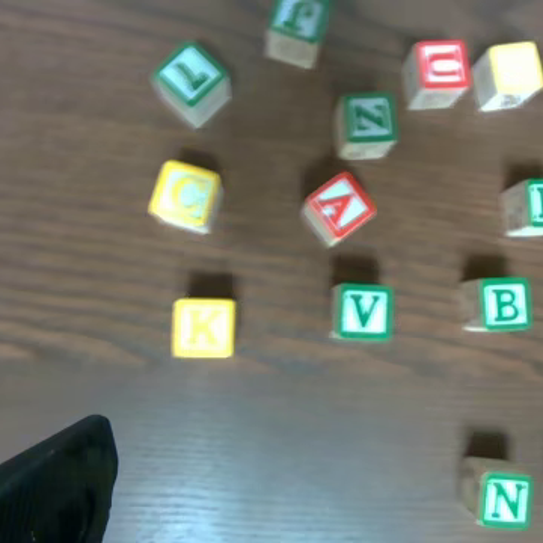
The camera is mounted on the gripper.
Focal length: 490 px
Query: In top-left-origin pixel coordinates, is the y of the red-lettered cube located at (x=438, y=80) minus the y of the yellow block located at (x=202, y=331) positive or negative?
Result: Negative
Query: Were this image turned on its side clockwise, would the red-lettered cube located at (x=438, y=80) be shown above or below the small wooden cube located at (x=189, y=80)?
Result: Below
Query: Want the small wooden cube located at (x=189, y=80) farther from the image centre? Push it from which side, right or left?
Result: Right
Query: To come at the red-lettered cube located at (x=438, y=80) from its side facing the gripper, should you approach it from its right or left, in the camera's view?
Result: Left
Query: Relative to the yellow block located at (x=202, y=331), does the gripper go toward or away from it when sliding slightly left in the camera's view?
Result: Toward
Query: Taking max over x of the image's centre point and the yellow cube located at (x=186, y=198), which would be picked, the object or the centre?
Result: The centre
